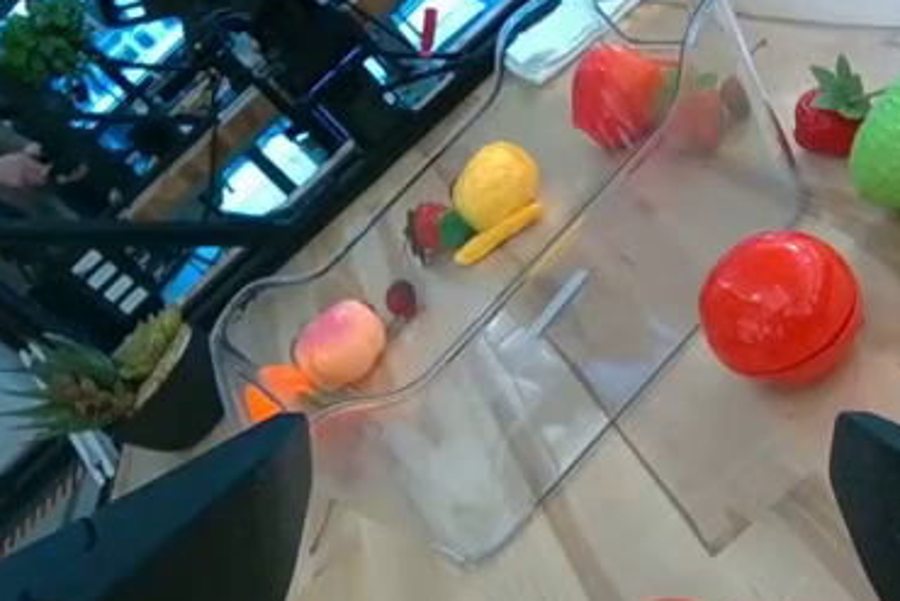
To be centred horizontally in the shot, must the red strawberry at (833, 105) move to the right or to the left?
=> left
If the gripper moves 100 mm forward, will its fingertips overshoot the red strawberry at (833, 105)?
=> No.
